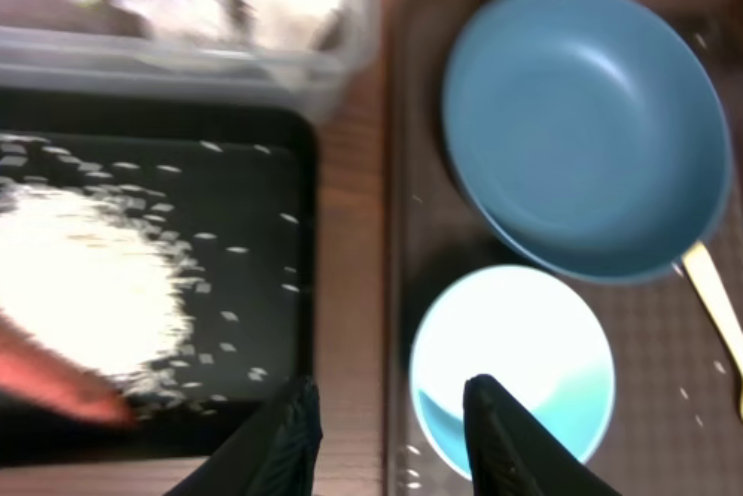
Say how the jaws should travel, in their own frame, to arrive at the brown serving tray @ (x=676, y=450). Report lengths in inches. Reply in plain English.

Estimate: 7.8 inches right, 8.2 inches down and 6.2 inches forward.

How far is the dark blue plate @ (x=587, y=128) from me, looking through this camera? Report lengths in inches. Reply in plain English.

14.2 inches.

Distance between end-effector fingertips and the black tray @ (x=243, y=185)? Report lengths in inches. Reply in plain English.

Estimated at 9.3 inches.

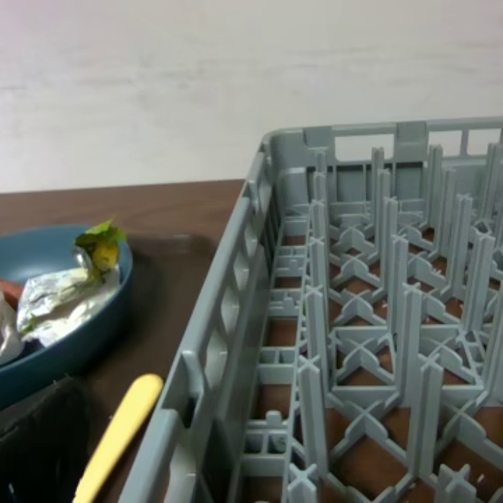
How far is the yellow spoon from me, looking through this camera? Report lengths in inches. Reply in plain English.

11.7 inches.

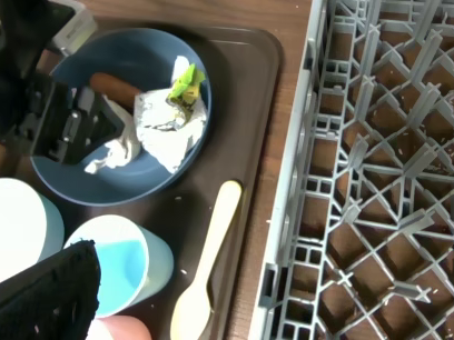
How far is the yellow spoon from me, looking through this camera? Report lengths in inches. Reply in plain English.

13.3 inches.

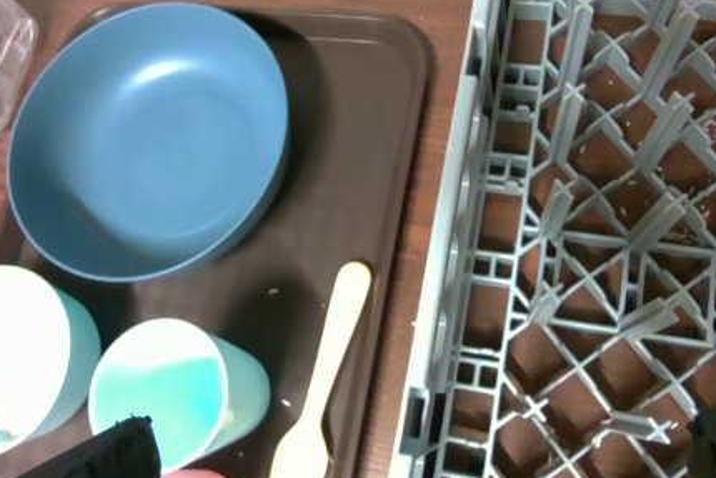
How far is the dishwasher rack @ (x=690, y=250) from me, looking through this camera? Report lengths in inches. Reply in plain English.

12.7 inches.

